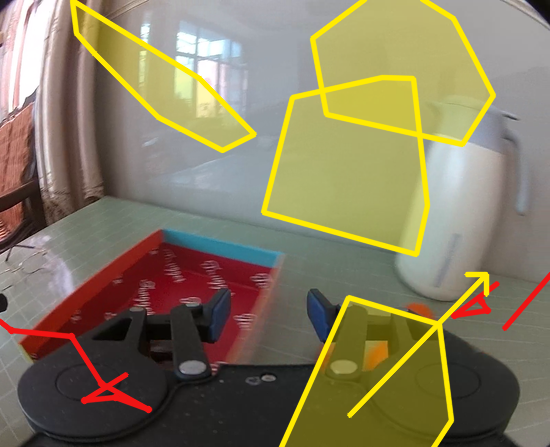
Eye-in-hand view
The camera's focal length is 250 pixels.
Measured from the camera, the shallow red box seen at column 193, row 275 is 323 millimeters away.
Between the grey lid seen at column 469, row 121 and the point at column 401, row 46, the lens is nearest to the grey lid seen at column 469, row 121.
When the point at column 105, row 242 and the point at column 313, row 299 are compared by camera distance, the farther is the point at column 105, row 242.
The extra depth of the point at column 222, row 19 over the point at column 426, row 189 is 77 millimeters.
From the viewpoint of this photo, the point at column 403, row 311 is 84 millimeters away.
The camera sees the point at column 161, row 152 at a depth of 522 millimeters.
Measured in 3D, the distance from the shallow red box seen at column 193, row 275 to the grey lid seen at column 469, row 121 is 394 millimeters.
